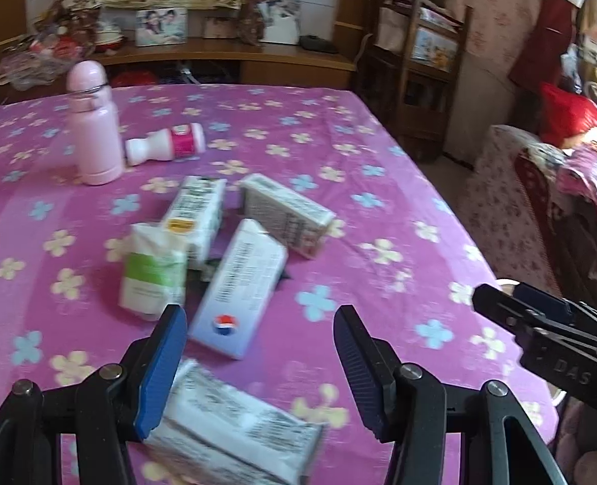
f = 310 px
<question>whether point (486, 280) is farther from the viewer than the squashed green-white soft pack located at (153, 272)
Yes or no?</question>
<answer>yes</answer>
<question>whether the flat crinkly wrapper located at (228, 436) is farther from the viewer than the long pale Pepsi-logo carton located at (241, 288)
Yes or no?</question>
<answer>no</answer>
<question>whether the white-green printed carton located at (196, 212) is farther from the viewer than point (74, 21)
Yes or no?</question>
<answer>no</answer>
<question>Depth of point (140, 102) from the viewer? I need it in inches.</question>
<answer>22.1 inches</answer>
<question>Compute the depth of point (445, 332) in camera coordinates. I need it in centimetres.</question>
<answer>29.5 centimetres</answer>
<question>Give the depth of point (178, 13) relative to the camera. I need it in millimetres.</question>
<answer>1121 millimetres</answer>
